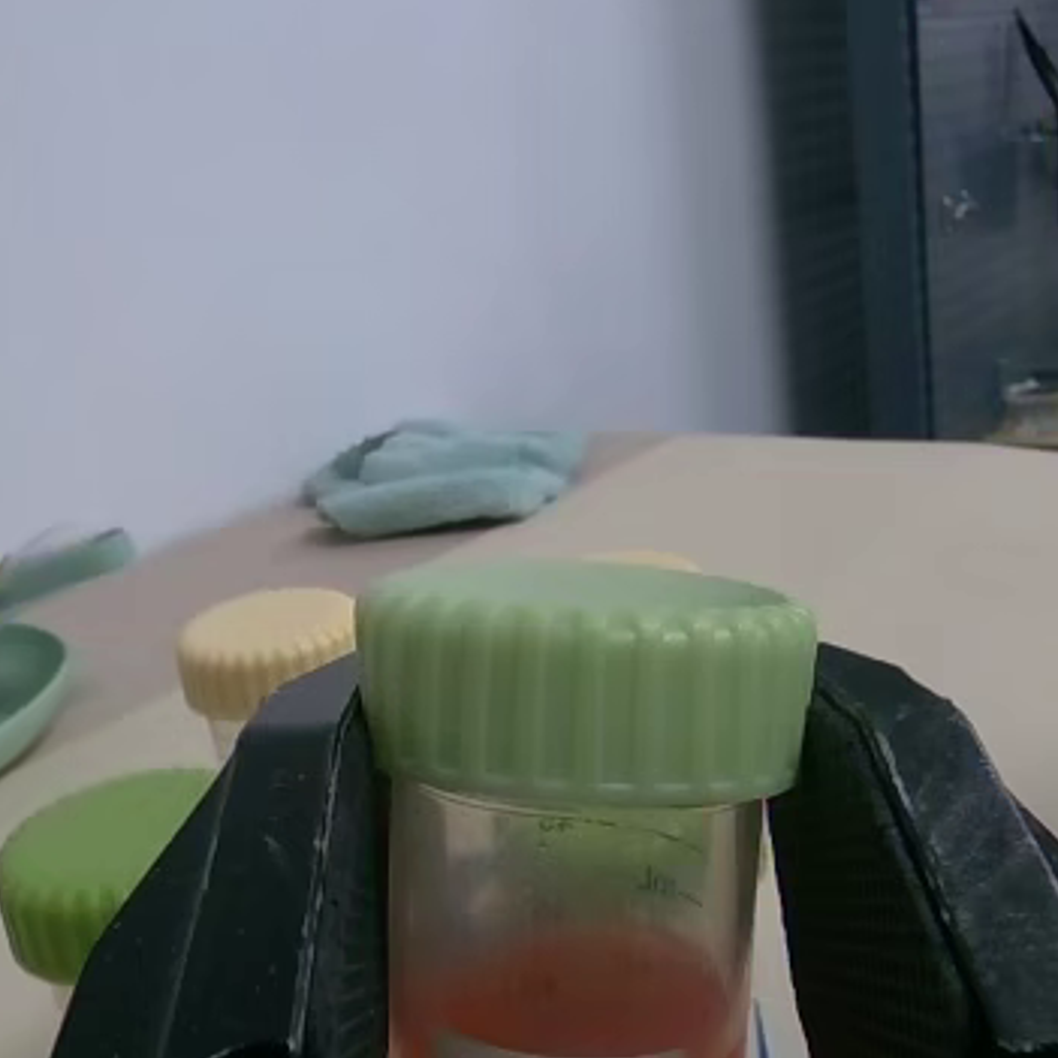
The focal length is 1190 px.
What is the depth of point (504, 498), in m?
0.674
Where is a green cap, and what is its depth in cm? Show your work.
Location: (559, 682)
Endpoints: (363, 682), (812, 682)
Size in the image = 812 − 363 = 449 px
Actual size ≈ 3.0 cm
Distance = focal length × actual size / size in the image = 1190 × 3.0 / 449 = 8.0 cm
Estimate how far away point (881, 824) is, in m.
0.067
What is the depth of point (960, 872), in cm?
6.4
